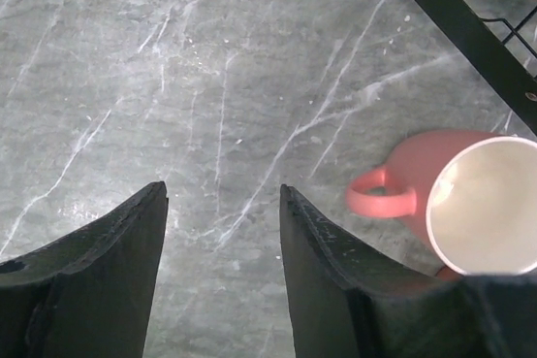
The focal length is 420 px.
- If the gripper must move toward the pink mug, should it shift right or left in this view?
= right
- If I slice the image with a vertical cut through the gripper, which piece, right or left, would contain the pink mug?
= right
